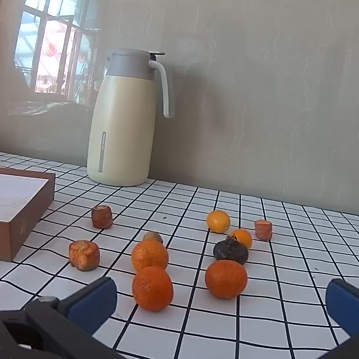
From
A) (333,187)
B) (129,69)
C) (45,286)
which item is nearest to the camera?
(45,286)

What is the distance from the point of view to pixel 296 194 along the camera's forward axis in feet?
2.321

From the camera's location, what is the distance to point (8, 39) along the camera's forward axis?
2.538ft

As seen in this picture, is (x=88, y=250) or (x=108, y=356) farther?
(x=88, y=250)

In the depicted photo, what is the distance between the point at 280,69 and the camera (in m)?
0.664

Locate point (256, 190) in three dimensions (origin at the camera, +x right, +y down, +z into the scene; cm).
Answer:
(17.5, 2.3, 72.3)

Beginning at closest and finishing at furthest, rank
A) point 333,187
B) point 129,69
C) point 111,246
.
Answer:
point 111,246 → point 129,69 → point 333,187

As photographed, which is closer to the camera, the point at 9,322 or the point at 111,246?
the point at 9,322

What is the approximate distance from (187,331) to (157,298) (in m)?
0.039

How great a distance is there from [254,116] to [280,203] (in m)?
0.201

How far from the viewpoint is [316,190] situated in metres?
0.696

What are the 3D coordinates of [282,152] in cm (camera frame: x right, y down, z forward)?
(22.9, -6.3, 69.8)

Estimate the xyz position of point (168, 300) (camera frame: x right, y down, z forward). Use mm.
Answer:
(-11, 105, 269)

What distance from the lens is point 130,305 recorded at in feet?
0.915

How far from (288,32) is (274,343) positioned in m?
0.643

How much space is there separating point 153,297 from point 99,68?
0.631 meters

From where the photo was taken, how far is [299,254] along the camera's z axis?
43.1 centimetres

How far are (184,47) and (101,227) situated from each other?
1.518 ft

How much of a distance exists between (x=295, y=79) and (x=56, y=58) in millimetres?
591

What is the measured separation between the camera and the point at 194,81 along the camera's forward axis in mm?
706

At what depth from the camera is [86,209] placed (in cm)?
50.2

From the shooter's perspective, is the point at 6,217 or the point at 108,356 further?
the point at 6,217

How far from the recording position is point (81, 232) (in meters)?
0.418
